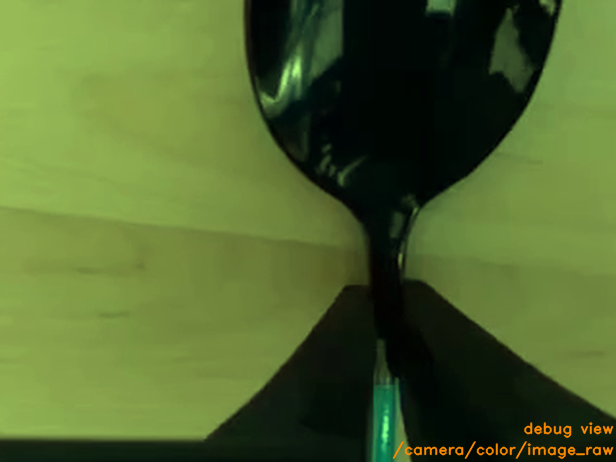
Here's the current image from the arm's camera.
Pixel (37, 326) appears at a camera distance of 4.0 in.
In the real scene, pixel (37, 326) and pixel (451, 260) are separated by 2.7 in, point to point.
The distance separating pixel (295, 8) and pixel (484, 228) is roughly 1.7 in.
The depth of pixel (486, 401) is 2.6 in.
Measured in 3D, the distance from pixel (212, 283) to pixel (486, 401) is 1.9 in.
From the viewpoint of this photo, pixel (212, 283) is 3.9 in away.
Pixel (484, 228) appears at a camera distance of 3.7 in.
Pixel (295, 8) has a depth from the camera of 3.2 in.
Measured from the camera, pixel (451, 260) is 3.8 in away.
